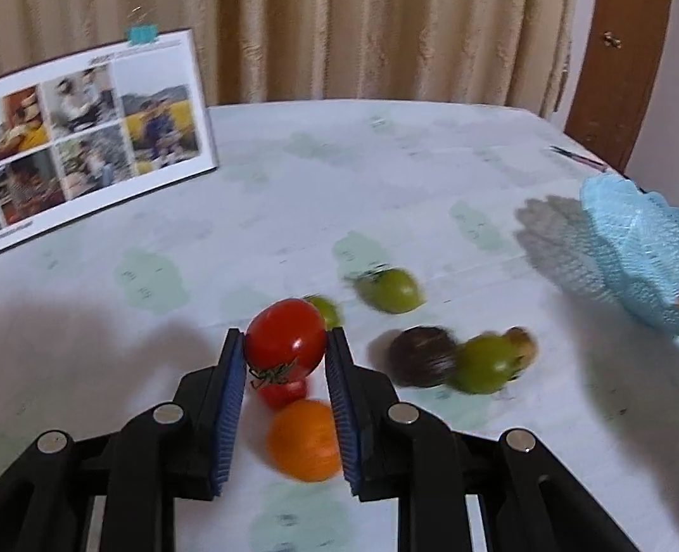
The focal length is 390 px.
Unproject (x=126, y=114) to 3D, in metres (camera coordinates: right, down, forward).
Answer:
(-0.179, -0.136, 0.274)

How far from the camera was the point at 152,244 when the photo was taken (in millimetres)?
269

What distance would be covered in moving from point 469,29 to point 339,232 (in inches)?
36.16

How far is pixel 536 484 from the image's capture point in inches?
2.03

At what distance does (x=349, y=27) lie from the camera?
70.6 cm

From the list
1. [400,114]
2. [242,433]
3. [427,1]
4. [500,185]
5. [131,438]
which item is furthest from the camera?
[427,1]

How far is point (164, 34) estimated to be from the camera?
0.267 m

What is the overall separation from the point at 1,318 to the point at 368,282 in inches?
10.37

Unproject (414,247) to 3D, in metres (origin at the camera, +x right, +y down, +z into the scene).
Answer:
(0.059, -0.022, 0.302)

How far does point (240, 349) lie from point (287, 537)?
107mm

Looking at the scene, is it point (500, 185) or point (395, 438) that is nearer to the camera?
point (395, 438)

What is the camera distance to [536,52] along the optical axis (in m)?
0.921

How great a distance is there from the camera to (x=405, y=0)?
2.436 ft

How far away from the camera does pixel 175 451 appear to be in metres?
0.062

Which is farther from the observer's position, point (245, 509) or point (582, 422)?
point (582, 422)

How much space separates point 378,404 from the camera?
7.8cm

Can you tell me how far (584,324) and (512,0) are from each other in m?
1.017

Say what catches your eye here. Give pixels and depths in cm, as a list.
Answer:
- red tomato (285, 342): 10.1 cm
